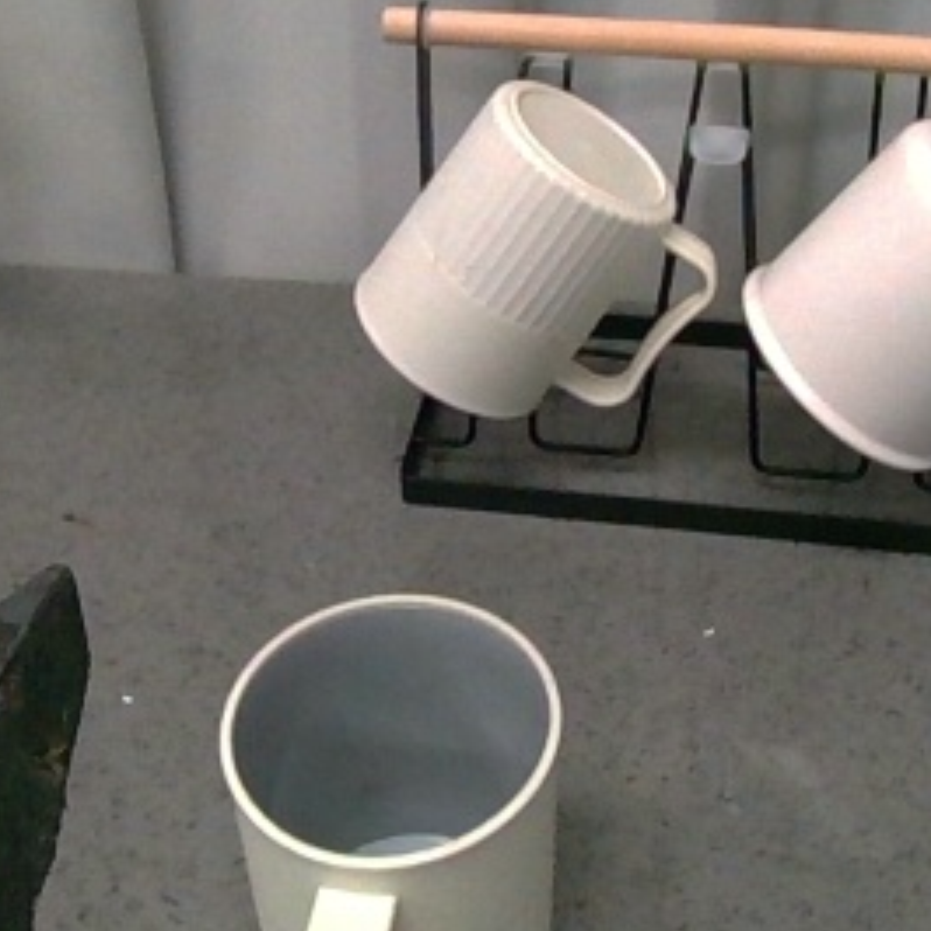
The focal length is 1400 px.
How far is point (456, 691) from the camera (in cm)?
37.9
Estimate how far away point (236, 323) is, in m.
0.663
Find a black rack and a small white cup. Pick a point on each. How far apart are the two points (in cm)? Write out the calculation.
Black rack: at (659, 463), depth ≈ 56.8 cm
Small white cup: at (393, 726), depth ≈ 39.0 cm
Difference across the image ≈ 10.6 cm
Depth difference = 56.8 − 39.0 = 17.8 cm
Distance = √(difference across the image² + depth difference²) = √(10.6² + 17.8²) = 20.7 cm
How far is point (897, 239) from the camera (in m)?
0.446
